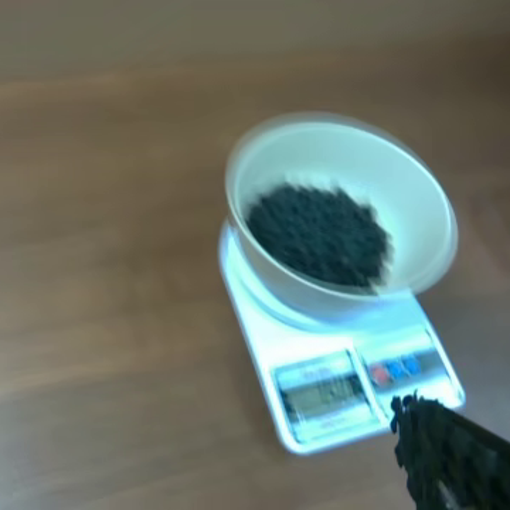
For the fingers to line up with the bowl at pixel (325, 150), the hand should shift 11.3 cm to the right.
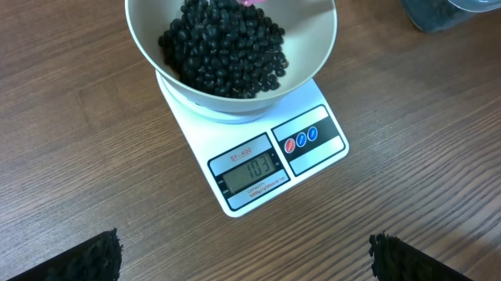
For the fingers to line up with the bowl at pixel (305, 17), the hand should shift 5.1 cm to the right.
